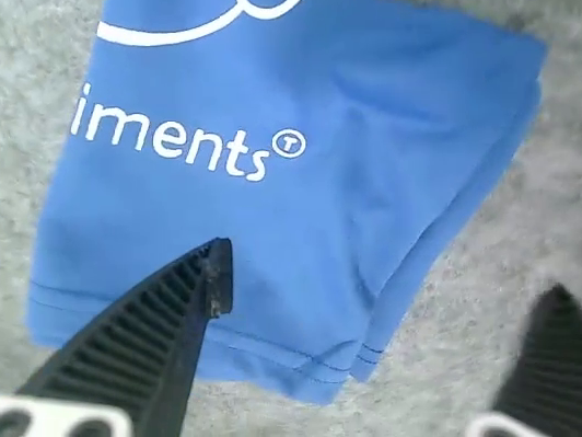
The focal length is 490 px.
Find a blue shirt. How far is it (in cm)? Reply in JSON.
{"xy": [344, 130], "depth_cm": 17.9}
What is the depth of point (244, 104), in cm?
18.3
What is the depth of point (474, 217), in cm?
19.9
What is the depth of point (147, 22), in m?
0.182
